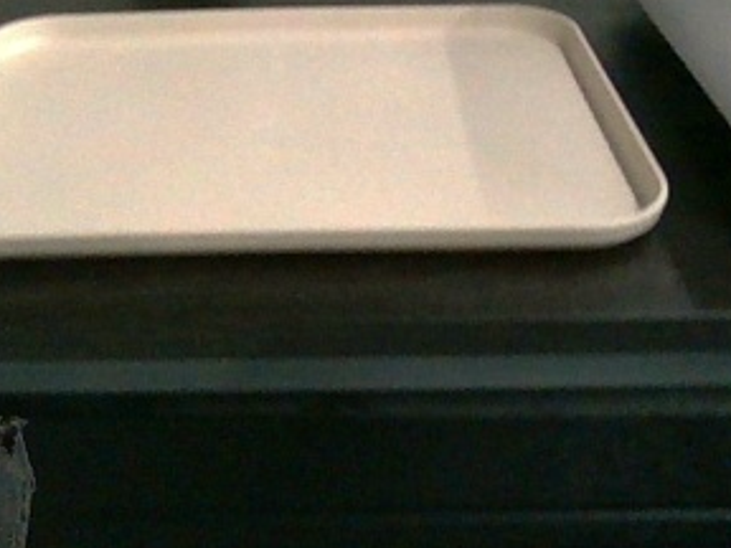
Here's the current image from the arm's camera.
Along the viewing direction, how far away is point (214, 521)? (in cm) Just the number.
36.8

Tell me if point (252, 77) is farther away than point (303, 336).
Yes.

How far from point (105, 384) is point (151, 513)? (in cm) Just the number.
5.3

